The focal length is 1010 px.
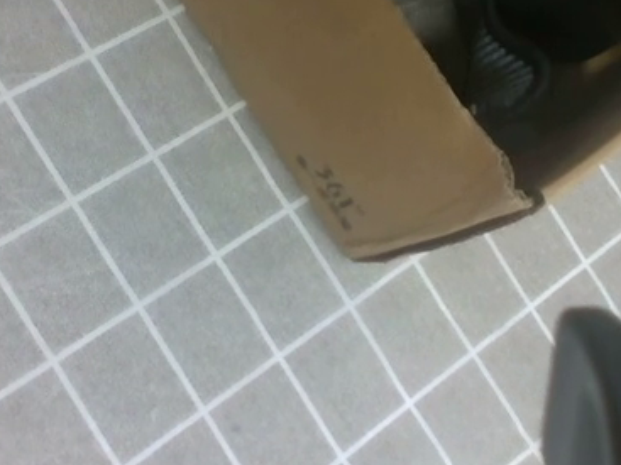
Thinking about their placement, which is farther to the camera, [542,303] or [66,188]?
[542,303]

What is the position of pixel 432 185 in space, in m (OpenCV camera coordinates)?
(0.042, -0.016, 0.355)

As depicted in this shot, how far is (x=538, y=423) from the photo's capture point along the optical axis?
45.9 cm

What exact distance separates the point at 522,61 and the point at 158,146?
170mm

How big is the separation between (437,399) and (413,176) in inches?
4.79

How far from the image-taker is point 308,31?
36.1 cm

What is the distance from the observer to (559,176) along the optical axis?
1.078 ft

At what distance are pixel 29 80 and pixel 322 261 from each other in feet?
0.46

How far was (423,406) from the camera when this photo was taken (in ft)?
1.43

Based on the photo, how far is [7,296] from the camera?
37.1 centimetres

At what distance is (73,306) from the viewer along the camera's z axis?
381 millimetres

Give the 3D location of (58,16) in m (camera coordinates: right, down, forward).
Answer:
(-0.101, -0.087, 0.400)

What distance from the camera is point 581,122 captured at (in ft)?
1.47

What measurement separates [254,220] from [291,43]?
81 millimetres

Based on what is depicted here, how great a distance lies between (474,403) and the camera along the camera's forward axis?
0.45 metres

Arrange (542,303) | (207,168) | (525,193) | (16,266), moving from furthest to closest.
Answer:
(542,303) > (207,168) > (16,266) > (525,193)

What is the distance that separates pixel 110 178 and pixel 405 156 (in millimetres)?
119

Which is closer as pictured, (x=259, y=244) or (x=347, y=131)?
(x=347, y=131)

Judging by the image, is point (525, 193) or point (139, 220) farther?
point (139, 220)

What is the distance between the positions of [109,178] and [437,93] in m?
0.14

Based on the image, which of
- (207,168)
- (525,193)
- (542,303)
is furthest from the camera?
(542,303)

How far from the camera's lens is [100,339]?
1.255 ft

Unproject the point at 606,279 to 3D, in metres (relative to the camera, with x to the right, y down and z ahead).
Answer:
(0.138, 0.022, 0.492)
